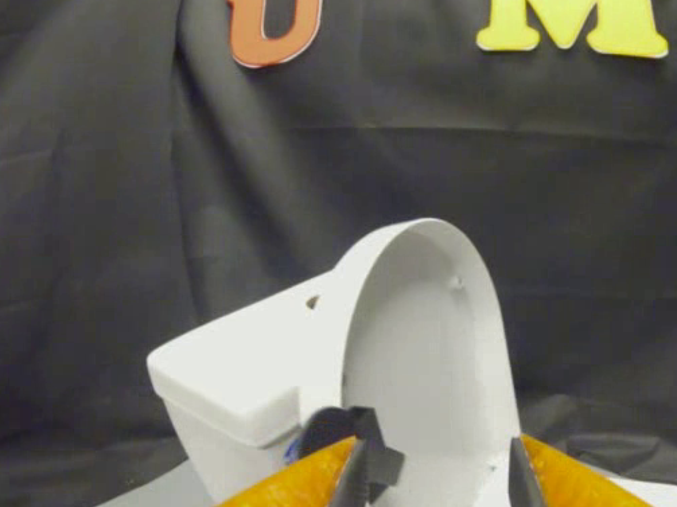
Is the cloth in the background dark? Yes, the background cloth is dark grey or black.
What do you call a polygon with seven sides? A heptagon
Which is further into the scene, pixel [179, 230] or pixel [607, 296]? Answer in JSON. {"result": "pixel [179, 230]"}
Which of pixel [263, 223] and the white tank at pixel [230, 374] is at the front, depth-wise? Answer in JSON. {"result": "white tank at pixel [230, 374]"}
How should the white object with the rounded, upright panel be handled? Grip it gently by its sturdy boxy part and avoid bending the thin rim of the rounded panel.
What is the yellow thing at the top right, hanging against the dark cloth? A letter M
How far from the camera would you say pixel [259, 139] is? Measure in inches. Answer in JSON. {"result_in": 45.6}
